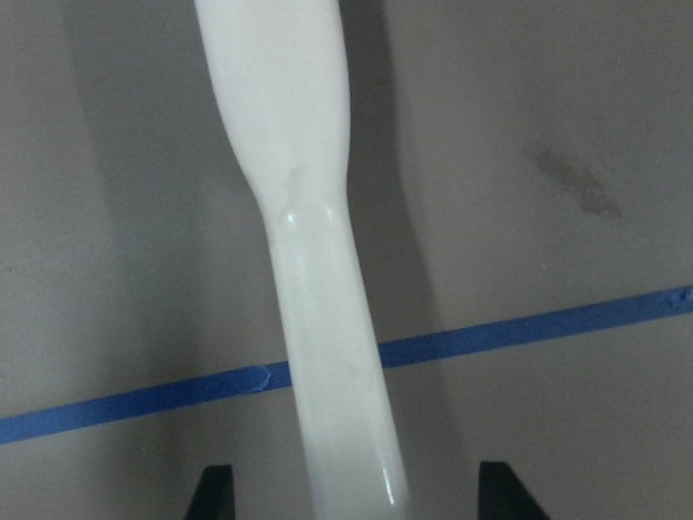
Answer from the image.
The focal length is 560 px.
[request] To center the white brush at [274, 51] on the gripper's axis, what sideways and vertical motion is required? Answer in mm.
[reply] 22 to the left, 121 up
